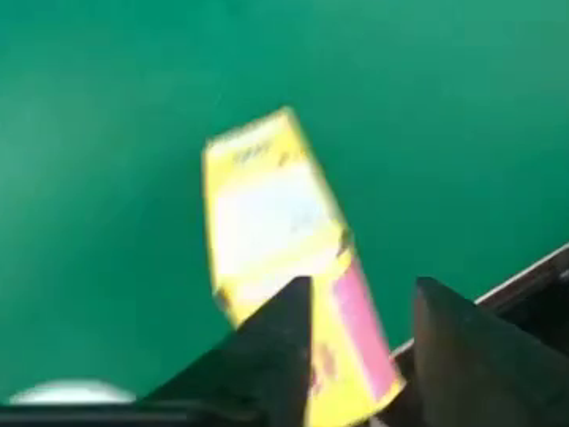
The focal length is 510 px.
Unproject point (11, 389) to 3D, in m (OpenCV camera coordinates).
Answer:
(-0.155, 0.100, 0.301)

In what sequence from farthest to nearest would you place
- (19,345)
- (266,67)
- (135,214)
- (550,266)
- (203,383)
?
(550,266) → (19,345) → (135,214) → (266,67) → (203,383)

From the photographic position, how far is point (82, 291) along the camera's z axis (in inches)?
11.03

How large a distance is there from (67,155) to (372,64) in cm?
15.3

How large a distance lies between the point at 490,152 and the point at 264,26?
148 millimetres

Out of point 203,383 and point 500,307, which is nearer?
point 203,383

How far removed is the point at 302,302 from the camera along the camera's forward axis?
0.299 feet

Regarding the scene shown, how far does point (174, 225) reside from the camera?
10.71 inches

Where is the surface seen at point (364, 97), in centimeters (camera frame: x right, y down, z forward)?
(4.1, -6.0, 26.0)

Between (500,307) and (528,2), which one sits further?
(500,307)

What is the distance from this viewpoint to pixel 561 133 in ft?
0.96

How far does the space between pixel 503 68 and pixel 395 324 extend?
0.17 m

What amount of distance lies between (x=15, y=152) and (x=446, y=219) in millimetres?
232

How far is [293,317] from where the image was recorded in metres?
0.08

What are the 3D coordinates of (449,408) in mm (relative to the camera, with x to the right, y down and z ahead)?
(27, 32, 81)

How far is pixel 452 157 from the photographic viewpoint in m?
0.28

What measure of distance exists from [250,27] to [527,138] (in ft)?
0.56

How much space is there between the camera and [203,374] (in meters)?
0.07

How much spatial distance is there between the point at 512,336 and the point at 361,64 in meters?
0.20

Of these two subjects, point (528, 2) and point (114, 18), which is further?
point (528, 2)

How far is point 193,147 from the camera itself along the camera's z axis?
0.837ft

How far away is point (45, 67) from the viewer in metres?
0.23

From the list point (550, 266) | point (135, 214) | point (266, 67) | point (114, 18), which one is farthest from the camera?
point (550, 266)
